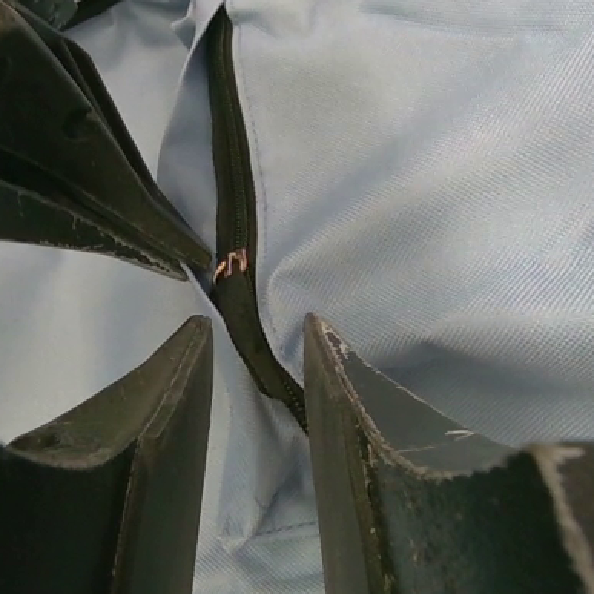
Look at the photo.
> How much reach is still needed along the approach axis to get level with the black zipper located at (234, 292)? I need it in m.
0.029m
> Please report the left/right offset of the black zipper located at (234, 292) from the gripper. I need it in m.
left 0.007m
